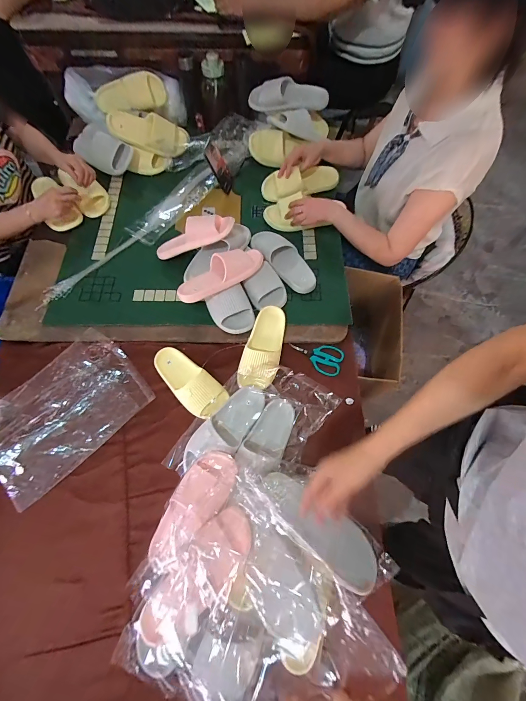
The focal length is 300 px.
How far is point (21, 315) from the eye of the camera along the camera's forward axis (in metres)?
0.867

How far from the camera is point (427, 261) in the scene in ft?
3.616

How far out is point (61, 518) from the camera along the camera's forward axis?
0.708 m

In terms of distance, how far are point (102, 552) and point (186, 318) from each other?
0.606m

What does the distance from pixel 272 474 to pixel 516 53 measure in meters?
1.063

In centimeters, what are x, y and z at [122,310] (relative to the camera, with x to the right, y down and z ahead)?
(-42.2, -11.9, 90.6)

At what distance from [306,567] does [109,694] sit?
0.477 meters

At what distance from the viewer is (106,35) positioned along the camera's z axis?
1.034 metres

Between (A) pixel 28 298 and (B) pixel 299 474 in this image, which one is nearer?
(B) pixel 299 474

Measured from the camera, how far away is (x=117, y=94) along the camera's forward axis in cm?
110.0

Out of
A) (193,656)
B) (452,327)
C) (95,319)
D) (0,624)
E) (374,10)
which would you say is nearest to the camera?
(193,656)

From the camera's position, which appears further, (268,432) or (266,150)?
(266,150)

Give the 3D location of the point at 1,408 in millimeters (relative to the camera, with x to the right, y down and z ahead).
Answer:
(-652, 146, 752)

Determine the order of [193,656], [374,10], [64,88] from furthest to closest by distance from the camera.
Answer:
[64,88] → [374,10] → [193,656]

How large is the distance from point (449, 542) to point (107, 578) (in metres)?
0.698

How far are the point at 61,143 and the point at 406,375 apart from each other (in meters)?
1.963

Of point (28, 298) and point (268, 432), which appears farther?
point (28, 298)

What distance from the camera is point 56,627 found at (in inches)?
25.09

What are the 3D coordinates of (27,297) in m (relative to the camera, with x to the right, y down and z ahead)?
(-0.716, -0.161, 0.915)

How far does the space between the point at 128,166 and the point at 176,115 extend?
327 mm

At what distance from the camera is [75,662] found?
2.017ft

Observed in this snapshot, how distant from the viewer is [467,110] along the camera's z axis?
0.730m

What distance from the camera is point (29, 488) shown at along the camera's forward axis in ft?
2.362
